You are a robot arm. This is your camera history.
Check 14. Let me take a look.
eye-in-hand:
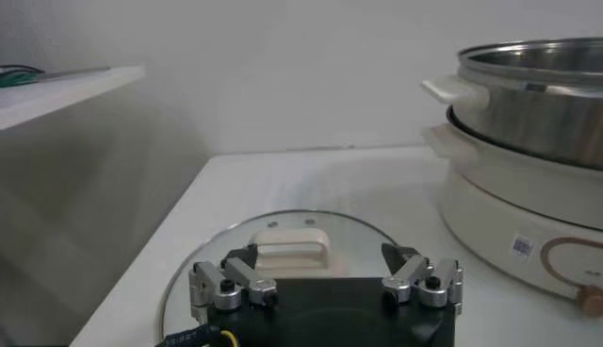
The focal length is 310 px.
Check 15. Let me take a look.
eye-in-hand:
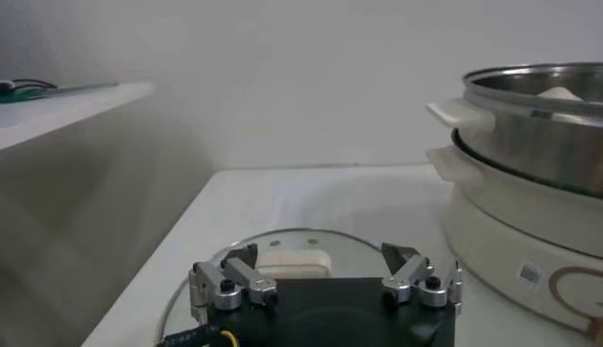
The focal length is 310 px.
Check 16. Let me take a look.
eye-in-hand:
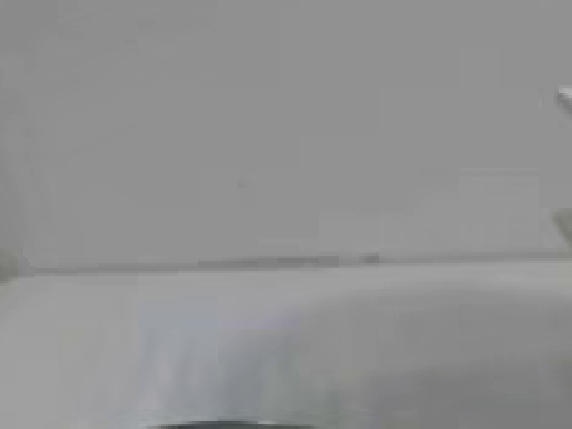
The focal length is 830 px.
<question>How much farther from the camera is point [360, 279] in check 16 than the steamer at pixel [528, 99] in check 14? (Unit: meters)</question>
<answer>0.406 meters</answer>
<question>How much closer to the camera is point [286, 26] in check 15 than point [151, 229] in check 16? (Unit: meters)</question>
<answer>0.110 meters</answer>
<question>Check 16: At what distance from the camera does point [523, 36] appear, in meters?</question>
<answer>~0.647 meters</answer>
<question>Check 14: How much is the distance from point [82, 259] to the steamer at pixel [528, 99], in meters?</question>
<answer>~1.053 meters</answer>
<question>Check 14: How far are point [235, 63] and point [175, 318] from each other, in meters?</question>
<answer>~0.475 meters</answer>
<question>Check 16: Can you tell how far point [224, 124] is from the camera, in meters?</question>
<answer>~0.663 meters</answer>
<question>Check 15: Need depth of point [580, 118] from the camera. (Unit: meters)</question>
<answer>~0.235 meters</answer>
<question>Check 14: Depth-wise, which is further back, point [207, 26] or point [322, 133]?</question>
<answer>point [322, 133]</answer>
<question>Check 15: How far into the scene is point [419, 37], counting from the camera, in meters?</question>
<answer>~0.577 meters</answer>
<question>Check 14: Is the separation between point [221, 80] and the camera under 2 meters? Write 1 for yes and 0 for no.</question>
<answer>1</answer>
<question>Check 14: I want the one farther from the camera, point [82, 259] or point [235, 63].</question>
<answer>point [82, 259]</answer>
